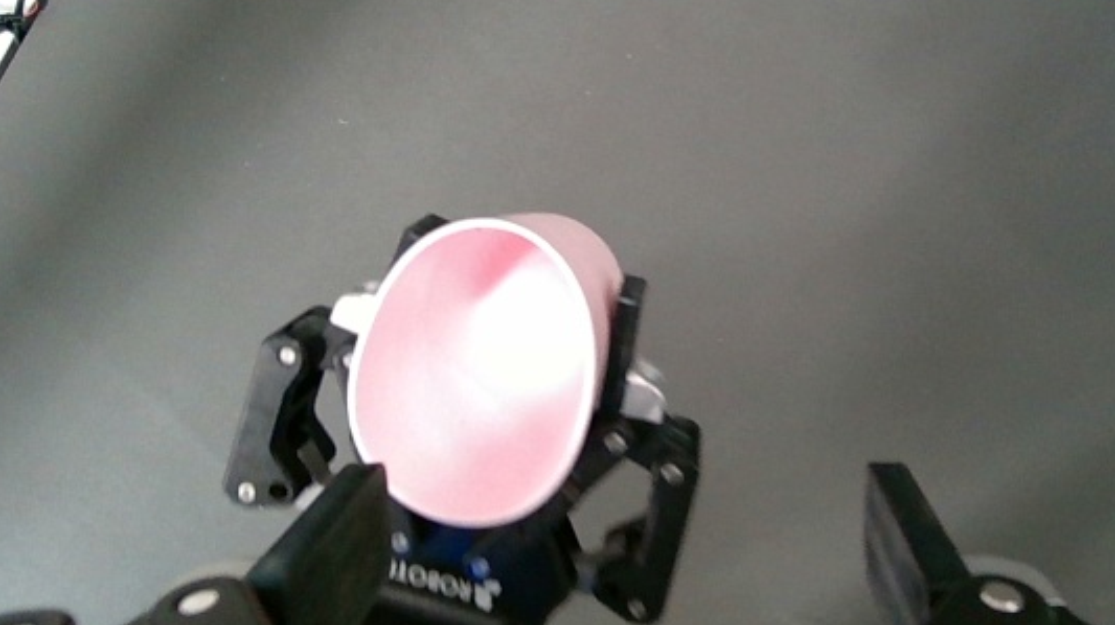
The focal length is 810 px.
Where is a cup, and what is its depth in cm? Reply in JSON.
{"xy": [475, 373], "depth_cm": 26.2}
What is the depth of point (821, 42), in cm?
56.6
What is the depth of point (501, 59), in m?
0.61
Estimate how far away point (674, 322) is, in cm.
65.9
